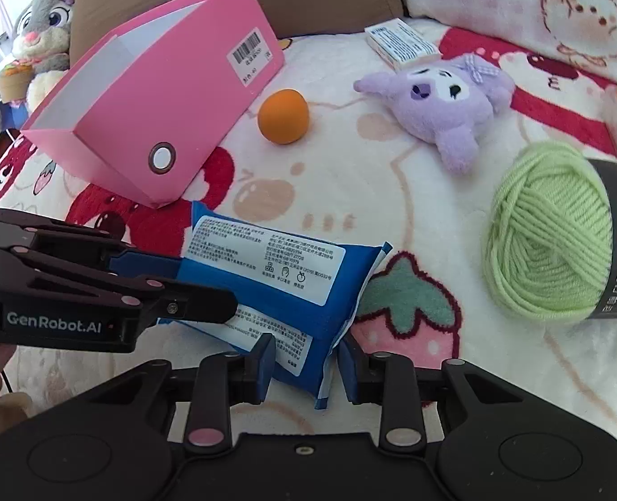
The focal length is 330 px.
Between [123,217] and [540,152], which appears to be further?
[123,217]

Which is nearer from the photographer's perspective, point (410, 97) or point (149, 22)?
point (410, 97)

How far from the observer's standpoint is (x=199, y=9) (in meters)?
0.197

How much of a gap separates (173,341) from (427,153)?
0.197m

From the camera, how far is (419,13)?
273mm

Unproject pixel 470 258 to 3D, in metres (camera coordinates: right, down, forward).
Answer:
(0.083, 0.003, 0.158)

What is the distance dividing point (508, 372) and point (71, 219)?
0.409 meters

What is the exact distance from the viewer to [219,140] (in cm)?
26.9

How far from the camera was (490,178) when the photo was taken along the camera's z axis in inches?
6.90

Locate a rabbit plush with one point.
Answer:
[44,22]

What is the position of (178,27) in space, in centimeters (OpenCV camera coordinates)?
(-9.3, -16.4, 19.1)

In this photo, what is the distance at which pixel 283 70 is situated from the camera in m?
0.300

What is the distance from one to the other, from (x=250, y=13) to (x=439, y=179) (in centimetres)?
21.6

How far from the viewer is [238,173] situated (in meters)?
0.248

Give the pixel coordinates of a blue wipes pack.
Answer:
(262, 260)

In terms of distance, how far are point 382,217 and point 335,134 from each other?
8.2 centimetres

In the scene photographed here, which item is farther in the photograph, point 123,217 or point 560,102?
point 123,217

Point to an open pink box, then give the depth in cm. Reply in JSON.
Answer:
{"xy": [163, 89], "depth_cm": 20.4}

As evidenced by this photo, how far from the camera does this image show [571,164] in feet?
0.305

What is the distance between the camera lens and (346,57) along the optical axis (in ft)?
0.925
